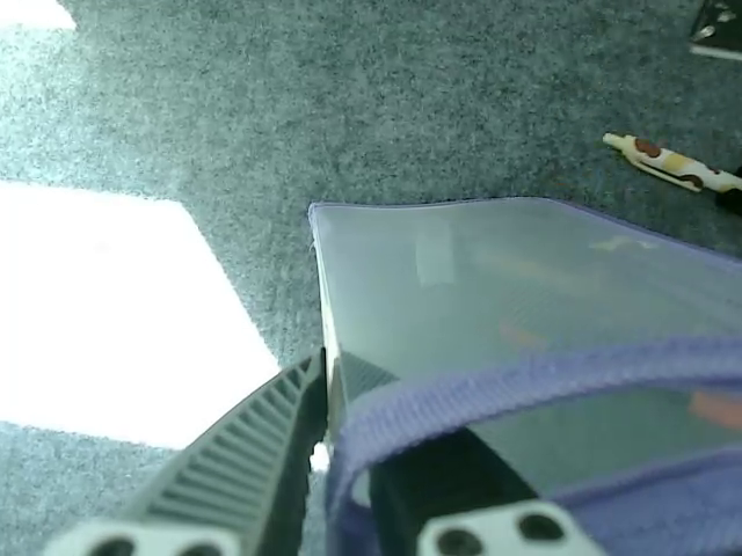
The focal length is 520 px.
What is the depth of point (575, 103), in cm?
29.5
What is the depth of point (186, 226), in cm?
29.3
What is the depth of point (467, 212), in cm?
28.7
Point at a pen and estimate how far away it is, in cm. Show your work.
Position in the image: (676, 168)
Edge pixels: (603, 140), (732, 190)
Size in pixels = √((732 - 603)² + (190 - 140)²) = 138 px
True size ≈ 7.3 cm
Distance from the camera = focal length · true size / size in pixels = 520 · 7.3 / 138 = 27.5 cm
